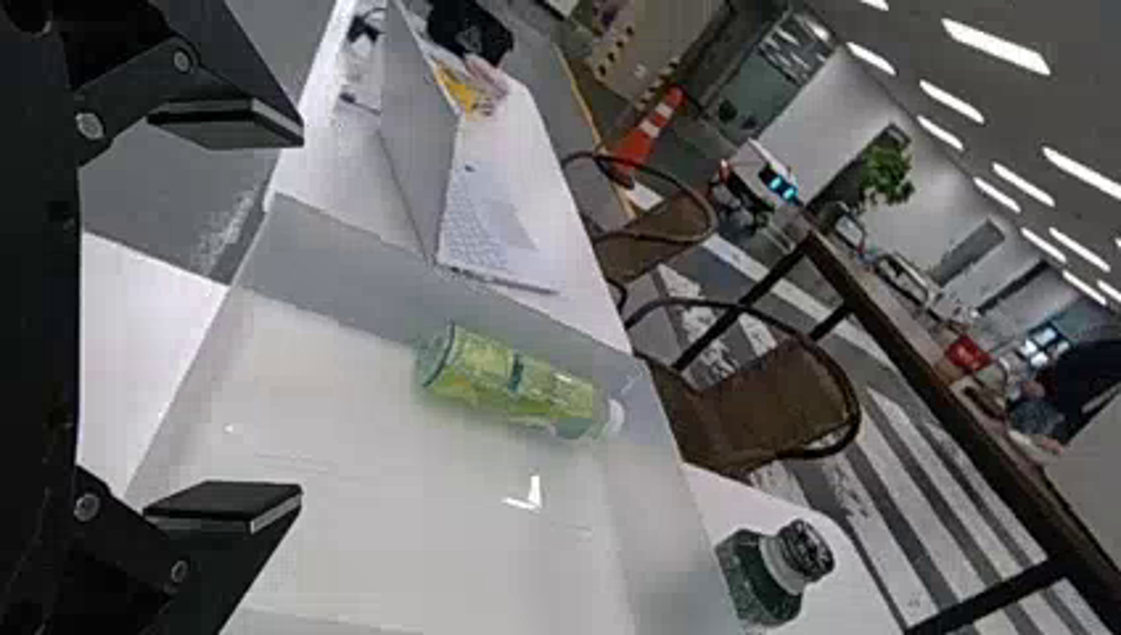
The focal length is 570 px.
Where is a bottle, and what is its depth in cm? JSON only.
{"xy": [471, 371], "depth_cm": 42.0}
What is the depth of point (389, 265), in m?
0.416
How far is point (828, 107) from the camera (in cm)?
856.6
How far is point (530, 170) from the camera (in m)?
1.282
